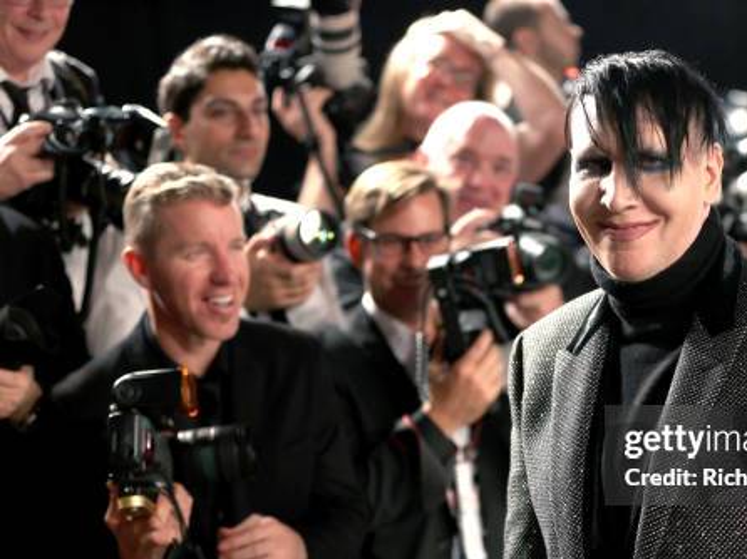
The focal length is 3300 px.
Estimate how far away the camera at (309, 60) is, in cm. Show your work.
Opposite edges: (346, 0), (346, 131)
Actual size ≈ 28.3 cm
Apparent size = 131 - 0 = 131 px
Distance = focal length · actual size / apparent size = 3300 · 28.3 / 131 = 712.9 cm
